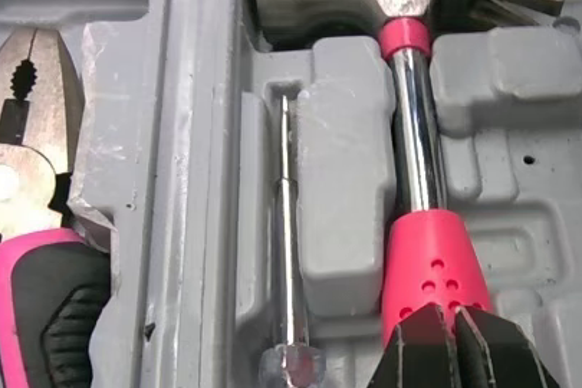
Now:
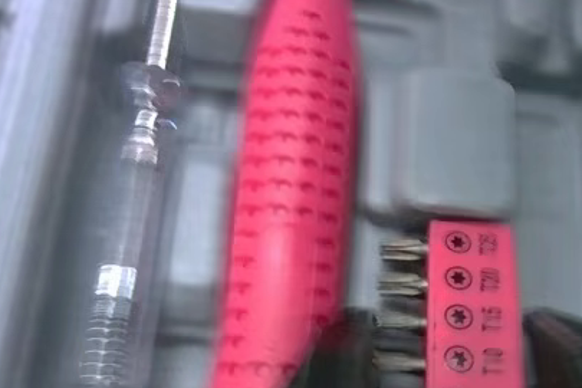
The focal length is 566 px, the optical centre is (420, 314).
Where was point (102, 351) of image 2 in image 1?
out of view
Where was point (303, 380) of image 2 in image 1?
on the gripper
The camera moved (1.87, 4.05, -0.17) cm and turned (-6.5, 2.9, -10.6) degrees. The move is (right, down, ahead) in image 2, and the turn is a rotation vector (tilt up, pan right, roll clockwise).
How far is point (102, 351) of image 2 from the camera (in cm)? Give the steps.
Match in image 1: out of view, so can't triangulate
Depth ≈ 9.0 cm
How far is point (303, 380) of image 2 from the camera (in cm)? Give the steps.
Match in image 1: it moves with the camera, so can't triangulate
Depth ≈ 7.1 cm
